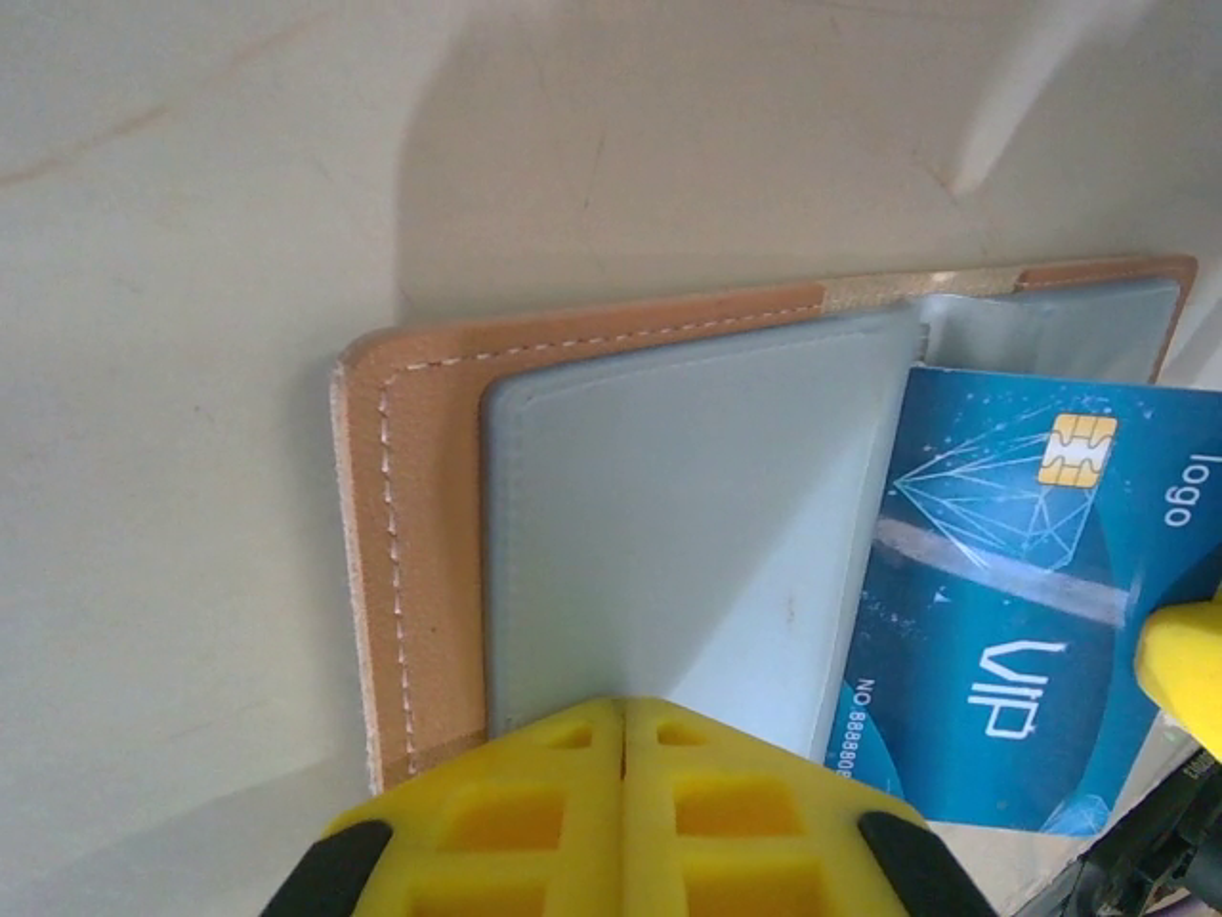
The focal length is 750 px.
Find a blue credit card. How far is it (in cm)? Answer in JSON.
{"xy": [1051, 514], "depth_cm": 10.6}
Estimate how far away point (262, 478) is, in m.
0.06
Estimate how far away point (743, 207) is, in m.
0.08
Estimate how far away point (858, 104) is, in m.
0.09
